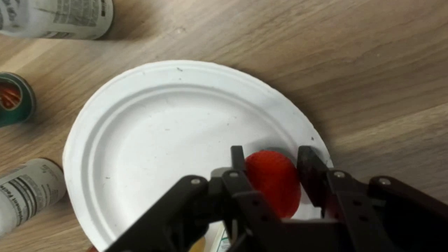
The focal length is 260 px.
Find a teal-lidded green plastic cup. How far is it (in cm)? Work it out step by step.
Position in the image: (18, 100)
Edge pixels: (17, 75), (17, 122)
Size in the image = 122 - 75 = 47 px
Physical size ≈ 4.0 cm
Distance from the camera = focal length × physical size / size in the image = 260 × 4.0 / 47 = 22.1 cm
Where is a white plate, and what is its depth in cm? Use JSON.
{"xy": [162, 121], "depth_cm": 19.8}
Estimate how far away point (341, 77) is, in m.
0.168
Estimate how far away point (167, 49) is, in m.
0.188
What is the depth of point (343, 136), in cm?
17.9
